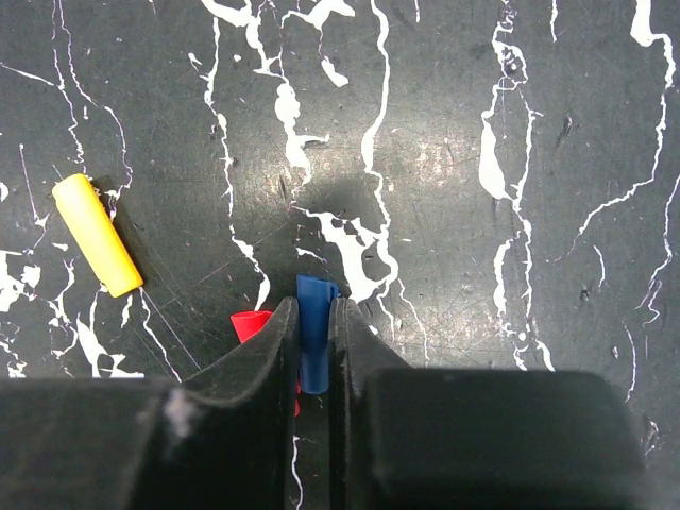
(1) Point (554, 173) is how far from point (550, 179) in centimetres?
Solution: 0.2cm
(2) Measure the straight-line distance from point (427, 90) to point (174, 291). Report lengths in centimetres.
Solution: 11.5cm
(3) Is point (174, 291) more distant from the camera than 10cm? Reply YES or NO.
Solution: YES
